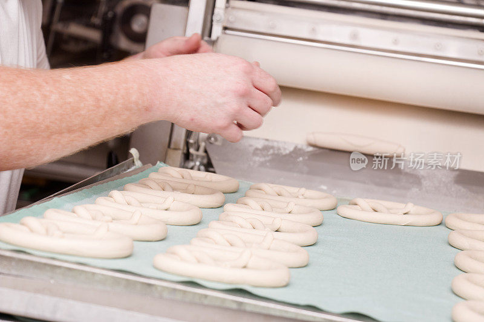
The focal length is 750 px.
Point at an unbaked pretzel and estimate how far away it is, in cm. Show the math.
Position in the image: (222, 266)
Edges: (155, 257), (288, 275)
Apparent size = √((288 − 155)² + (275 − 257)²) = 134 px
Actual size ≈ 12.0 cm
Distance from the camera = focal length × actual size / apparent size = 750 × 12.0 / 134 = 67.2 cm
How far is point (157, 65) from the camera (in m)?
0.826
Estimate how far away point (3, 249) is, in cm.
66.2
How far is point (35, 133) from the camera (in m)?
0.748
